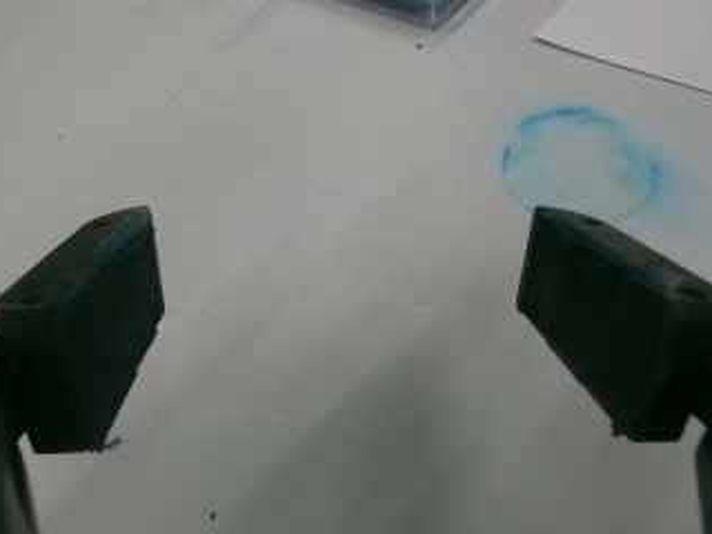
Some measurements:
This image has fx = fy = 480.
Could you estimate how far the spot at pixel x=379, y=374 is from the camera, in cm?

14cm

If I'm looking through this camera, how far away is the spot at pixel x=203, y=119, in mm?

203mm

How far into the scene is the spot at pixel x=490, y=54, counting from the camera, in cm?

19cm

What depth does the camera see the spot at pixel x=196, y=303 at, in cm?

16cm

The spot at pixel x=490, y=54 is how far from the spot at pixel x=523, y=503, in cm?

16cm

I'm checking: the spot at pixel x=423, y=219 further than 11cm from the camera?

yep

